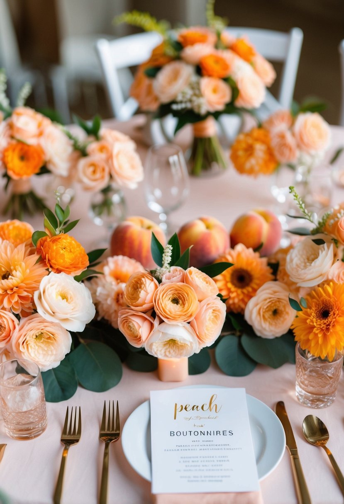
how wide would u say the wine glass near [165, 181] is
Measure in millimeters. Digits only. -> 83
Jaw opening for the white rose near [64, 301]? Measure in millimeters. Digits only. -> 91
90 mm of clearance, enough for the glass vase near [316, 378]? True or false? -> true
What's the distance to the white dinner plate from the camera position? Measure in millimeters. Digits only. -> 1124
